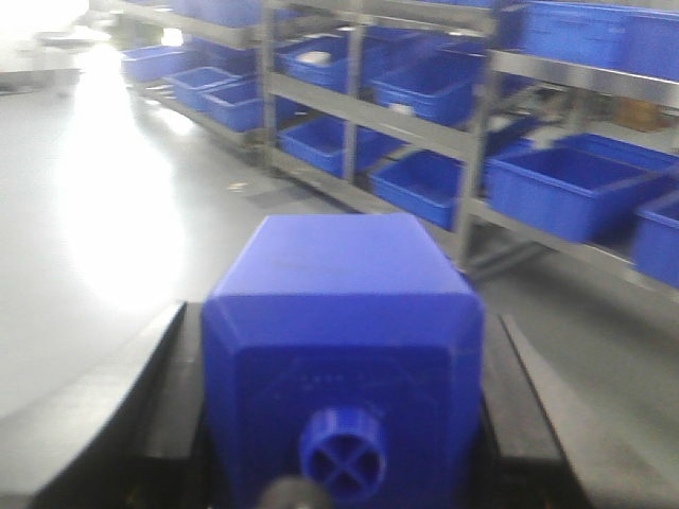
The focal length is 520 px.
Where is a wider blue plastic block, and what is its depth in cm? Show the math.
Pixel: (343, 326)
Edge pixels: (205, 361), (481, 361)
Apparent size = 481 − 205 = 276 px
Actual size ≈ 4.2 cm
Depth = focal length × actual size ÷ apparent size = 520 × 4.2 ÷ 276 = 7.9 cm
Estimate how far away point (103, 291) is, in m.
2.037
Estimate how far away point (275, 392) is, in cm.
7.7
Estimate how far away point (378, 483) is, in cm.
7.6
